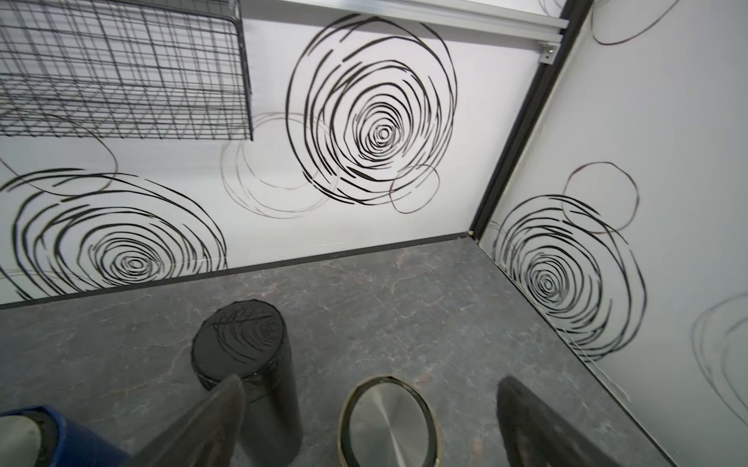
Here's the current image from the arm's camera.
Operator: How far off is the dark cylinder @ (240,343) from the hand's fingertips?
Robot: From the fingertips, the distance to the dark cylinder @ (240,343) comes to 0.131 m.
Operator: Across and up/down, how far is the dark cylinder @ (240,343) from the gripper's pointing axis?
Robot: The alignment correction needed for the dark cylinder @ (240,343) in the tool frame is 0.093 m to the left and 0.059 m down.
